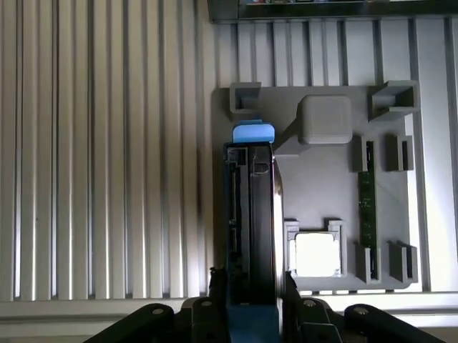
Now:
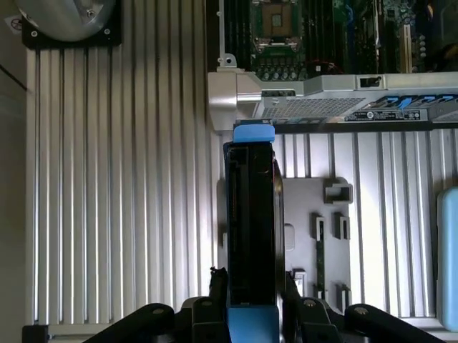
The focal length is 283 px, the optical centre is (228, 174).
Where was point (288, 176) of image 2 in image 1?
[314, 84]
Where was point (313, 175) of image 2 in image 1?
[351, 82]
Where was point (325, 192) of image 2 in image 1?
[372, 104]
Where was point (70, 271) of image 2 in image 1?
out of view
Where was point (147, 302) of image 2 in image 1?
[109, 271]
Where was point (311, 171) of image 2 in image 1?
[348, 77]
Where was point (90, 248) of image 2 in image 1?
[25, 193]
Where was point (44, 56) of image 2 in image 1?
out of view
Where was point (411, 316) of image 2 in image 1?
out of view
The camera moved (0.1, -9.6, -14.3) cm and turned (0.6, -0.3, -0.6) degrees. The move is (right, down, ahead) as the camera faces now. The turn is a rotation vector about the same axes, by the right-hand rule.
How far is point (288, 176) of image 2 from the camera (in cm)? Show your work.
Match in image 1: (314, 84)
Lens distortion: small
Without the rotation = (314, 84) rotated by (-0.6, 0.3, 0.6) degrees = (316, 88)
Disparity in y = 88 - 176 = -88 px
Pixels from centre = 88 - 174 = -86 px
Depth = (focal length · move down - pixels from centre · move ahead) / disparity = (283 · (-9.6) - (-86) · (-14.3)) / (-88) = (-2716.8 - 1229.8) / (-88) = -3946.6 / (-88) = 44.8 cm
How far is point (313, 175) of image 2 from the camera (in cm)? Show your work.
Match in image 1: (351, 82)
Lens distortion: small
Without the rotation = (351, 82) rotated by (-0.6, 0.3, 0.6) degrees = (353, 86)
Disparity in y = 86 - 175 = -89 px
Pixels from centre = 86 - 174 = -88 px
Depth = (focal length · move down - pixels from centre · move ahead) / disparity = (283 · (-9.6) - (-88) · (-14.3)) / (-89) = (-2716.8 - 1258.4) / (-89) = -3975.2 / (-89) = 44.7 cm
